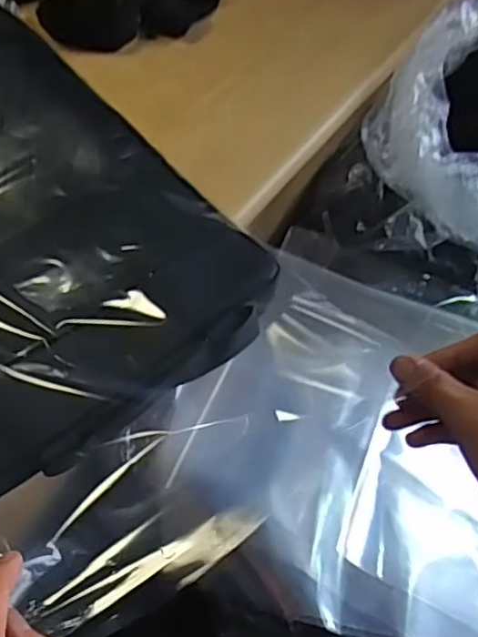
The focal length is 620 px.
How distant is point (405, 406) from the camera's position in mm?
382

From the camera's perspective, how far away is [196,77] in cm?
58.2

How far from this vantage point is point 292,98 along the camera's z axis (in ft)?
1.93

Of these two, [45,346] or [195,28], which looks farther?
[195,28]

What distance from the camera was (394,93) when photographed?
2.060 ft

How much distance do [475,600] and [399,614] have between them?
5.7 centimetres

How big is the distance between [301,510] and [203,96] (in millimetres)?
354

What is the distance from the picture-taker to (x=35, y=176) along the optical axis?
18.02 inches

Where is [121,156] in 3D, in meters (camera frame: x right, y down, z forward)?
(-0.091, -0.115, 0.487)

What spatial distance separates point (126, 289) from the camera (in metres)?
0.39

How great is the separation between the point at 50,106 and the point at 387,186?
306mm

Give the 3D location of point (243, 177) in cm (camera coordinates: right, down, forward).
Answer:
(-0.2, -10.2, 52.0)

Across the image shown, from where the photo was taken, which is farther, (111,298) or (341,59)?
(341,59)

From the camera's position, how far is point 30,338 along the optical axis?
363 mm

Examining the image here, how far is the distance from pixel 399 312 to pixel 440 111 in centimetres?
16.8

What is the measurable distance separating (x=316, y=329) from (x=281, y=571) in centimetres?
19.9

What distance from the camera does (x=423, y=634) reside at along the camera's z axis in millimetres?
473

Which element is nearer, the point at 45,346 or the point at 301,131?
the point at 45,346

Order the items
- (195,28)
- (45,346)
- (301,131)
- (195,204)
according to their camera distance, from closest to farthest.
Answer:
(45,346) < (195,204) < (301,131) < (195,28)

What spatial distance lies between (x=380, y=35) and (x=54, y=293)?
423 mm

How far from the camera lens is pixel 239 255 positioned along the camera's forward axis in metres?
0.43

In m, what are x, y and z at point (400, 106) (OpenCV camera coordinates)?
(0.128, -0.169, 0.610)

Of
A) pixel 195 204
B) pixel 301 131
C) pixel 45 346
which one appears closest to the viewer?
pixel 45 346
